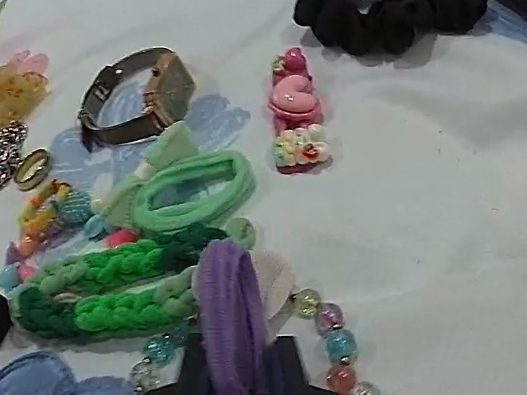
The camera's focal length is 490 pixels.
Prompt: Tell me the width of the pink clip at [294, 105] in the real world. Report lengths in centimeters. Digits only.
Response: 1.9

